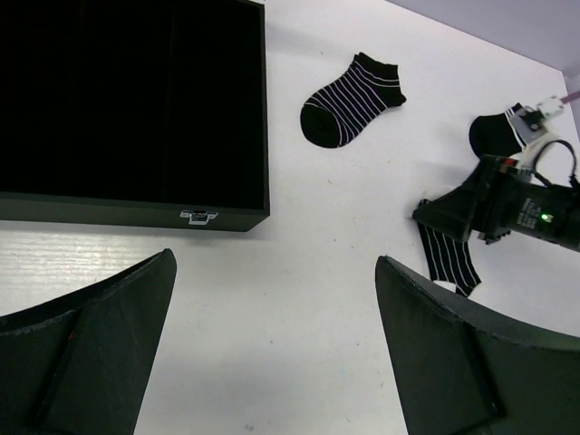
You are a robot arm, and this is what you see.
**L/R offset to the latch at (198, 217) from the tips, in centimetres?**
7.5 cm left

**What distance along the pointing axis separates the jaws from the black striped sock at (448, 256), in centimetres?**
20.3 cm

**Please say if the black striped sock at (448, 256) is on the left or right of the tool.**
right

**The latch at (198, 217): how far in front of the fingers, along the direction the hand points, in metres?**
0.115 m

